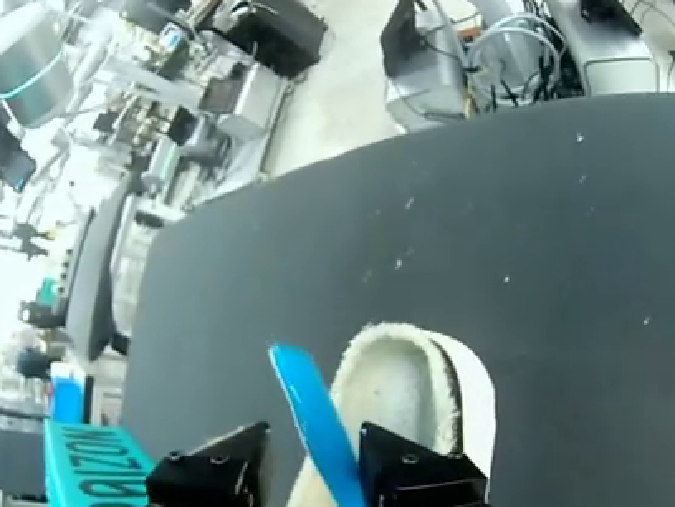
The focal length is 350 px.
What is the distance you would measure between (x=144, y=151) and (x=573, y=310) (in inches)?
136.06

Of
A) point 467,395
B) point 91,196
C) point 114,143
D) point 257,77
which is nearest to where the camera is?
point 467,395

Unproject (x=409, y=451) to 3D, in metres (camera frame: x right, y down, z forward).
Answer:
(0.022, 0.056, 0.087)

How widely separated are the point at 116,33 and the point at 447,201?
2.038 meters

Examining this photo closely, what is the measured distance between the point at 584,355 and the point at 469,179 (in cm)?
12.7

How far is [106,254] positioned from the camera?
1020mm

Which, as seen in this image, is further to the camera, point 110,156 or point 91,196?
point 91,196

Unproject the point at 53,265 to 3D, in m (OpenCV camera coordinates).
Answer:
(-3.368, 0.011, 3.175)

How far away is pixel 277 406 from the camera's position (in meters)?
0.259

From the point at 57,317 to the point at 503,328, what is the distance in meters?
4.835

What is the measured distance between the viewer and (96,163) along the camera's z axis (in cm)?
342.8

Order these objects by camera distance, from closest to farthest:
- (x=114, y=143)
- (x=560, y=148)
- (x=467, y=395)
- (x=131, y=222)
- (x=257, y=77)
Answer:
(x=467, y=395) → (x=560, y=148) → (x=131, y=222) → (x=257, y=77) → (x=114, y=143)

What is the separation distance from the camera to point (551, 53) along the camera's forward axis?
0.684m

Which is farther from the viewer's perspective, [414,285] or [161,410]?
[161,410]

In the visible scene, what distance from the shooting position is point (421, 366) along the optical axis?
0.504 feet

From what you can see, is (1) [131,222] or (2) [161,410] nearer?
(2) [161,410]

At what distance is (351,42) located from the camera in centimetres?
178.6

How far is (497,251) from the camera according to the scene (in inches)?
7.34

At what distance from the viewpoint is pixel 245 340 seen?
31.2cm

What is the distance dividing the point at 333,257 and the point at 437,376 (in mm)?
148

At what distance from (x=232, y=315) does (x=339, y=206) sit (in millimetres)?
157

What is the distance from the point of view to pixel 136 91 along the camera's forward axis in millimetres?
1711

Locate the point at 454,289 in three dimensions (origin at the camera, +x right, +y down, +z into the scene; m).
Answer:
(0.069, 0.019, 0.197)
